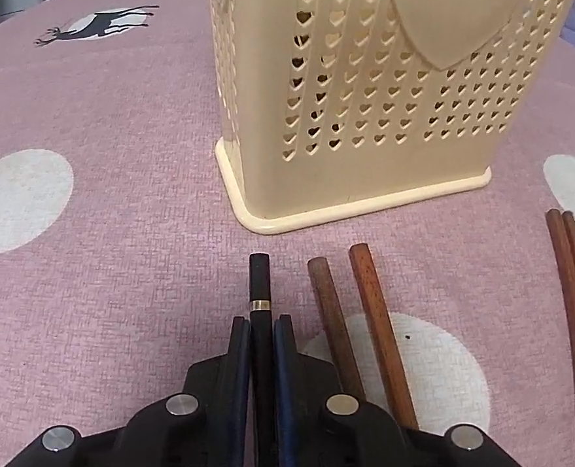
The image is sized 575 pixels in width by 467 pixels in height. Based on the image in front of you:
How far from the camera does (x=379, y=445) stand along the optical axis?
0.066 meters

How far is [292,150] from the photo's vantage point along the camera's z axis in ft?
0.433

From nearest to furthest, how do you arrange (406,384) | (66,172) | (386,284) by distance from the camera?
(406,384) < (386,284) < (66,172)

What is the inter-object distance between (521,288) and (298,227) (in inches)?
3.95

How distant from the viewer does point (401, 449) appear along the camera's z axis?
6.5cm

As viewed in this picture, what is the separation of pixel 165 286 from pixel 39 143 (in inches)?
4.75

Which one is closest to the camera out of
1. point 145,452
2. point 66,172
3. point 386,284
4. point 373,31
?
point 145,452

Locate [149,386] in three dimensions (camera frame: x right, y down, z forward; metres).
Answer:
(-0.044, 0.050, 0.117)

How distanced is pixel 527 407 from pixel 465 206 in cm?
9.6

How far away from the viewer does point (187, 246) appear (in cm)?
15.2

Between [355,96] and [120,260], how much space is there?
0.105m

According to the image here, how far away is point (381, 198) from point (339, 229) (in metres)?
0.024

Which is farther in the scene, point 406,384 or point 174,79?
point 174,79

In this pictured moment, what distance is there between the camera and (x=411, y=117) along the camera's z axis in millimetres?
134

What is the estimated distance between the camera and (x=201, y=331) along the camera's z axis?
0.430ft

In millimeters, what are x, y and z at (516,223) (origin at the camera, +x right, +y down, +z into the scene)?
(112, -4, 173)

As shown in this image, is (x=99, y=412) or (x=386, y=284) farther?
(x=386, y=284)

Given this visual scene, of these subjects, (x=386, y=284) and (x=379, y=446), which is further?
(x=386, y=284)

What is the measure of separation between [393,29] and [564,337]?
13.9 centimetres

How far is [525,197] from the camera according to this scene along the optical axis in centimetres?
18.5

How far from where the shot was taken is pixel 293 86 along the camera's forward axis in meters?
0.109

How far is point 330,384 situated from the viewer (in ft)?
0.294

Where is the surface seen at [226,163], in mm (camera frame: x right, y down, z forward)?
(-27, -31, 174)
